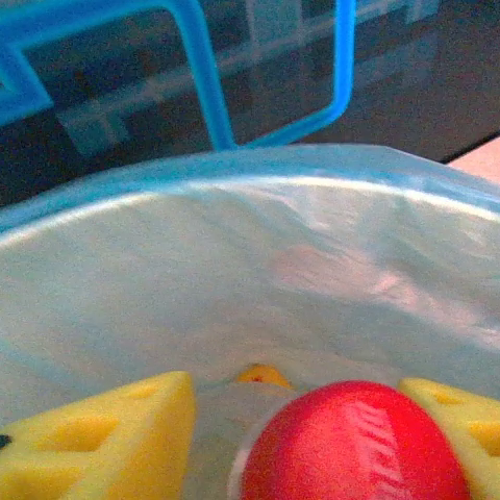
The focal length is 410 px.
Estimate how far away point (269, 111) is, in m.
0.321
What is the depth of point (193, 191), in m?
0.110
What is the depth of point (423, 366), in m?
0.149
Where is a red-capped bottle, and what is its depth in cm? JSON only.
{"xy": [355, 443], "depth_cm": 5.9}
